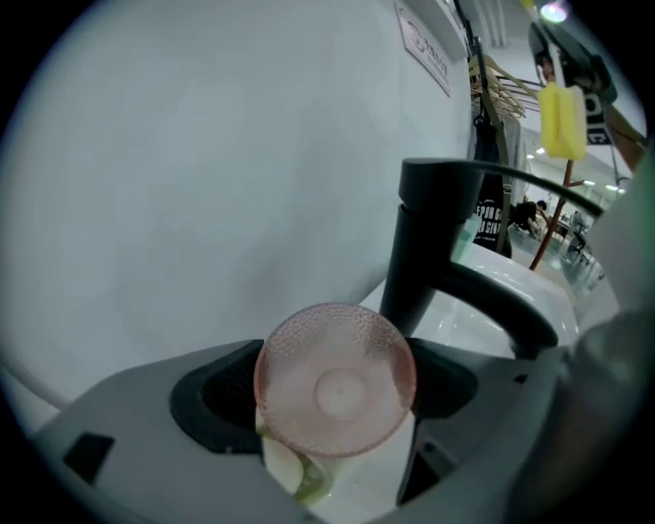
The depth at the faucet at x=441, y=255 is 7.7 cm.
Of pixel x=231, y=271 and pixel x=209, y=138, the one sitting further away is pixel x=231, y=271.
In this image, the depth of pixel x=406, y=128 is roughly 16.9 cm.
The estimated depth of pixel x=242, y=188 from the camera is 9.3 cm.
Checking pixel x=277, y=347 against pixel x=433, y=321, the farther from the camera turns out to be pixel x=433, y=321.
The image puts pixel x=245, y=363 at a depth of 7.1 cm.
